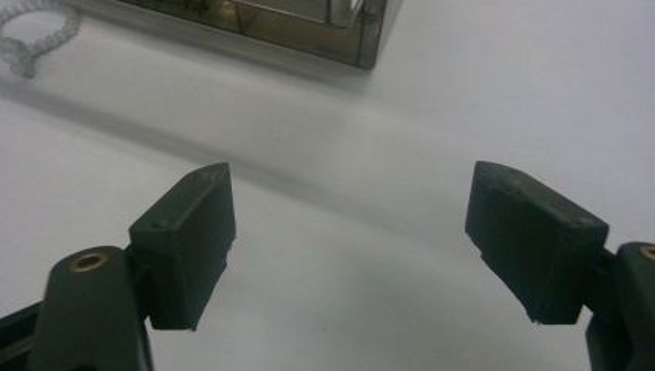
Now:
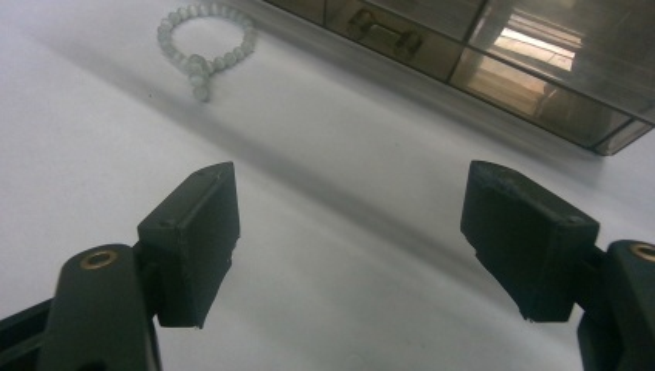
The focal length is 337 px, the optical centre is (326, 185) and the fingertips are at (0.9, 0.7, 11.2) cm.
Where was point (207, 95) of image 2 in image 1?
[26, 70]
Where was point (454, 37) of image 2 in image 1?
out of view
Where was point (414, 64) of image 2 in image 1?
[209, 21]
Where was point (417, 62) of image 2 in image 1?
[210, 19]
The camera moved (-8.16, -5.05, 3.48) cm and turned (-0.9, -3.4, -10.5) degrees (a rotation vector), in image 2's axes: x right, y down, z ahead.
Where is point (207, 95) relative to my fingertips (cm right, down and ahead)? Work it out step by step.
In image 1: (26, 70)
Lens distortion: small
Without the rotation = (26, 70) rotated by (0.9, 3.4, 10.5) degrees = (83, 21)
Shift in x = 83 - 207 = -124 px
Pixels from centre = 83 - 326 = -243 px
Depth = (focal length * move right - pixels from centre * move ahead) / shift = (337 * (-8.16) - (-243) * 3.48) / (-124) = (-2749.92 - (-845.64)) / (-124) = -1904.28 / (-124) = 15.4 cm
Right of the camera = (x - centre x) * depth / focal length = (207 - 326) * 15.4 / 337 = -5.4 cm
Down from the camera = (y - centre y) * depth / focal length = (95 - 185) * 15.4 / 337 = -4.1 cm
From the fingertips = (right, down, depth) - fingertips = (-5.4, -4.1, 15.4) - (0.9, 0.7, 11.2) = (-6.3, -4.8, 4.2) cm
Between the fingers? no
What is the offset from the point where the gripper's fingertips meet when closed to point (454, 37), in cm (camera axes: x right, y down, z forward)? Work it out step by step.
In image 1: out of view, so can't triangulate
Depth by eye ~ 14.5 cm
Right of the camera = (x - centre x) * depth / focal length = (454 - 326) * 14.5 / 337 = 5.5 cm
Down from the camera = (y - centre y) * depth / focal length = (37 - 185) * 14.5 / 337 = -6.4 cm
From the fingertips = (right, down, depth) - fingertips = (5.5, -6.4, 14.5) - (0.9, 0.7, 11.2) = (4.6, -7.1, 3.3) cm
Between the fingers? no
